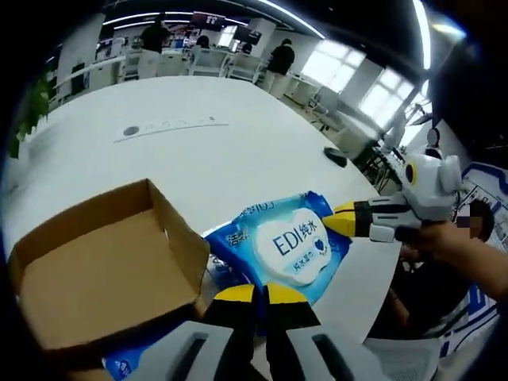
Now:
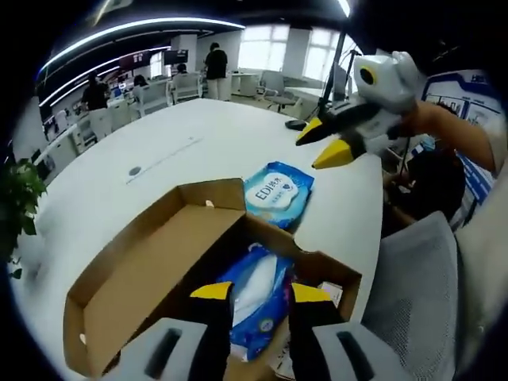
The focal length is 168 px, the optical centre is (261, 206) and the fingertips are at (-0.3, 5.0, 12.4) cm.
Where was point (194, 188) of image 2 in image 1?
[158, 200]
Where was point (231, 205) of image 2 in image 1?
[185, 269]
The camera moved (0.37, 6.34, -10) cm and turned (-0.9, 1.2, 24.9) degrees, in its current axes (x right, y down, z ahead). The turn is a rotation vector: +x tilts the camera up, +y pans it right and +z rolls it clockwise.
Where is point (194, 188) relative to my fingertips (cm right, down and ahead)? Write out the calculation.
In image 1: (158, 200)
Lens distortion: too large to triangulate
Depth by eye ~ 24.4 cm
Right of the camera ~ -10.4 cm
Down from the camera ~ -2.9 cm
Offset = (right, down, depth) - fingertips = (-10.4, -2.9, 24.4) - (-0.3, 5.0, 12.4) = (-10.1, -7.9, 12.0) cm
If I closed now, would that point be between the fingertips? no
